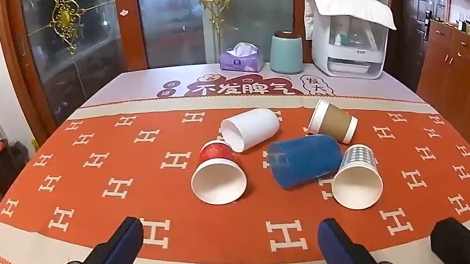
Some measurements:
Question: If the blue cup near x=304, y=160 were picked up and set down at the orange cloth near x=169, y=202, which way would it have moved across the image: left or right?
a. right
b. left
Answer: b

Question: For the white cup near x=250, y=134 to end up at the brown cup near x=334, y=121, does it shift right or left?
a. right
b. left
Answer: a

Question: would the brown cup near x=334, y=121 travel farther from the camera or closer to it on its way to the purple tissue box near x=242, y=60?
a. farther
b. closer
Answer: a

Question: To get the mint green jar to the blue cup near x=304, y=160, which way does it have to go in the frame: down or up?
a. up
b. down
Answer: b

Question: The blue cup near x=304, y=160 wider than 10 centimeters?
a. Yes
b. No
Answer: b

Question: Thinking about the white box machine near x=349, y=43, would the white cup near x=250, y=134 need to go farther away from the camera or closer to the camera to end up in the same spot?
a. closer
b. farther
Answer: b

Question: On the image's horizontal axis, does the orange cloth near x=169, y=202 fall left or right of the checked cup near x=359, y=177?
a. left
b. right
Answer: a

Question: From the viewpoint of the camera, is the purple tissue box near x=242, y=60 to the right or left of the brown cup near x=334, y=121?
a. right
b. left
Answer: b

